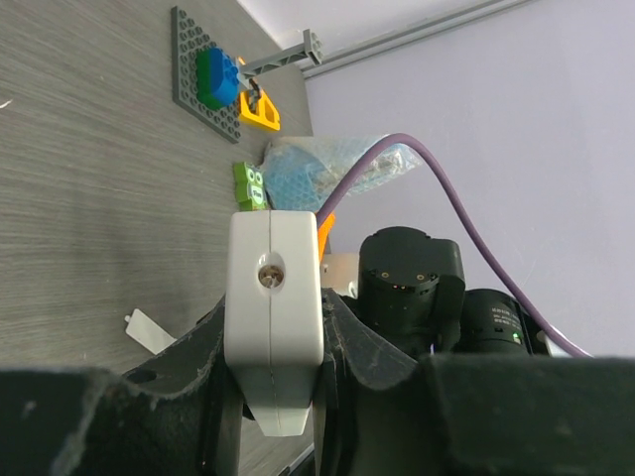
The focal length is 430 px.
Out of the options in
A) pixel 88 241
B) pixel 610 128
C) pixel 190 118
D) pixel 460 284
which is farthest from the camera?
pixel 610 128

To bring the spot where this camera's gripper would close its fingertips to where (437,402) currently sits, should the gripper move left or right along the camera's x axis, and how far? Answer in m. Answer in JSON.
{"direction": "right", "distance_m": 0.022}

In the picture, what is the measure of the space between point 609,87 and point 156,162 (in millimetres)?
800

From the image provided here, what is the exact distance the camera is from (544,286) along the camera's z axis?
803 mm

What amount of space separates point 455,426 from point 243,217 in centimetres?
7.3

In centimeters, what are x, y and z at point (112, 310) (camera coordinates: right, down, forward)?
(-16.7, 6.0, 34.0)

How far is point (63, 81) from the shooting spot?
0.336 m

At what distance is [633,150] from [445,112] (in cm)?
32.7

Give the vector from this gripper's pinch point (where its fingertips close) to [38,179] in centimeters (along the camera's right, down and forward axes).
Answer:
(-19.1, -6.1, 14.9)

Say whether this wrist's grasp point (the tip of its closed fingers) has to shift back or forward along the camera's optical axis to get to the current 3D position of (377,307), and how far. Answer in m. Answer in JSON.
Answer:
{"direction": "forward", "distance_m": 0.142}

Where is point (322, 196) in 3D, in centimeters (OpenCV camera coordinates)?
(0.7, -6.2, 65.4)

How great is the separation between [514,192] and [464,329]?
23.09 inches

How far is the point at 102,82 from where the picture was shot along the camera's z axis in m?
0.376

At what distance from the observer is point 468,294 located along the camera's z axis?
35.0 cm

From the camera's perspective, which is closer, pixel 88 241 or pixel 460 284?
pixel 460 284

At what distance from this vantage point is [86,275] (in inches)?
12.71

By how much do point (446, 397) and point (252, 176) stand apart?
22.22 inches

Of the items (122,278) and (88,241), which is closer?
(88,241)

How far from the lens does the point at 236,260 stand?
0.094m

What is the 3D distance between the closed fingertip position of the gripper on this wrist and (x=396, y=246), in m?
0.157

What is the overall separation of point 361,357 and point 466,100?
2.928ft

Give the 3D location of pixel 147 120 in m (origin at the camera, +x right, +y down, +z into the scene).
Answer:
(-0.173, -0.119, 0.425)

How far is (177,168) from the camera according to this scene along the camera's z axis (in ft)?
1.500

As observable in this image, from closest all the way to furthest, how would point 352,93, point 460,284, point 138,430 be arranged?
point 138,430 → point 460,284 → point 352,93

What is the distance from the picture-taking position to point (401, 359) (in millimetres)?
83

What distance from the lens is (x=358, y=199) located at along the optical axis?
930 millimetres

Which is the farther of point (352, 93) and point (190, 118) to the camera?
point (352, 93)
